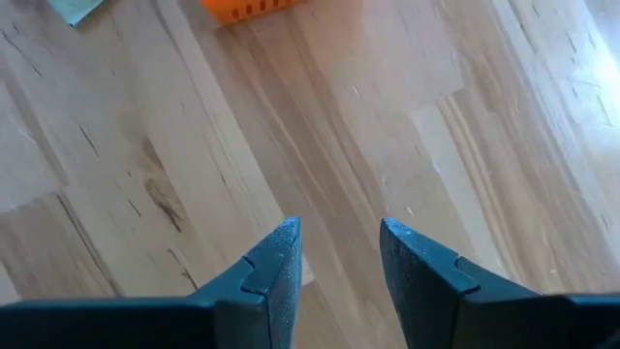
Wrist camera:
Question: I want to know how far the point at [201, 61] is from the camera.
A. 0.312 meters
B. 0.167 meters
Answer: B.

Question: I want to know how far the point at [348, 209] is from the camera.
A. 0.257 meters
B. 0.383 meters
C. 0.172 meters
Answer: C.

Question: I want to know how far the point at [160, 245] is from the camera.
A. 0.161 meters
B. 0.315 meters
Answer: A.

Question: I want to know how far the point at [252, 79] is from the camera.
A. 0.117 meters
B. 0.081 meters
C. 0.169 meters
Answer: C.

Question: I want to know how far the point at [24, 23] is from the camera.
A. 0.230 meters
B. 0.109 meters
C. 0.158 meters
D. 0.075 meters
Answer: C.

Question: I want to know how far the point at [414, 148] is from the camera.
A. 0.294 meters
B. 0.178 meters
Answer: B.

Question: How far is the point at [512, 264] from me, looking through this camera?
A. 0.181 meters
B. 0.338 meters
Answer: A.

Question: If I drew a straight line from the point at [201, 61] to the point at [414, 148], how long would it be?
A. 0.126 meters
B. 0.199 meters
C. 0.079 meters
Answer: A.

